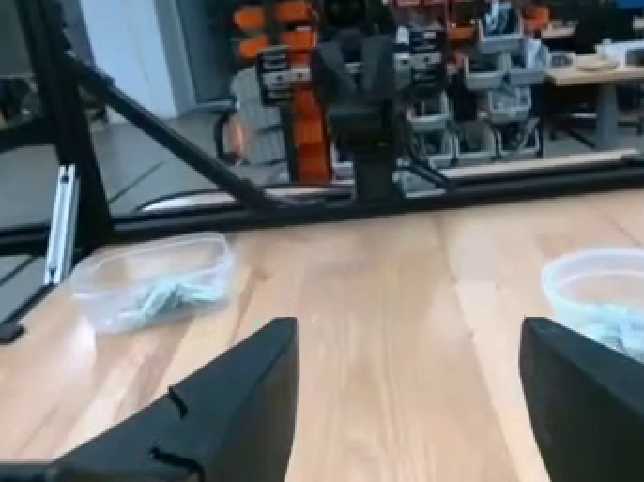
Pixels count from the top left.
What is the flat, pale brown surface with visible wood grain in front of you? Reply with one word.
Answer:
Table
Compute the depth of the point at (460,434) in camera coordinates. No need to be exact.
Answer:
35 cm.
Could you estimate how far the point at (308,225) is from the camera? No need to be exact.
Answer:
73 cm.
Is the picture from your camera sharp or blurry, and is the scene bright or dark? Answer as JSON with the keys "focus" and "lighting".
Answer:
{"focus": "blurry", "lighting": "bright"}
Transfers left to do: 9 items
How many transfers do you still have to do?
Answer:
9 items
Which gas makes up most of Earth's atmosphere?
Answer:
Nitrogen
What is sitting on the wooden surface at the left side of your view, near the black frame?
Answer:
It is a clear plastic container with some pale greenish items inside.
